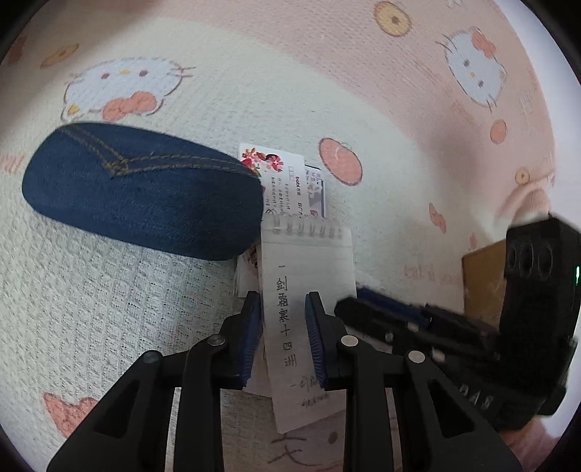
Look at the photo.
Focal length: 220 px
Q: What's the z-distance of the rounded denim case at column 142, row 189 from the camera? Use a full sentence.
A: The range from the camera to the rounded denim case at column 142, row 189 is 82 mm.
Q: Tell me the distance from the camera to the surface at column 269, row 392. Use a full sentence.
A: Measured from the camera, the surface at column 269, row 392 is 111 mm away.
Q: Based on this photo, what's the distance between the rounded denim case at column 142, row 189 and the surface at column 376, row 264? Use a full sentence.
A: As the crow flies, the rounded denim case at column 142, row 189 to the surface at column 376, row 264 is 176 mm.
Q: How far does the camera sit from the surface at column 421, row 134? Use a full sentence.
A: The picture puts the surface at column 421, row 134 at a depth of 301 mm.
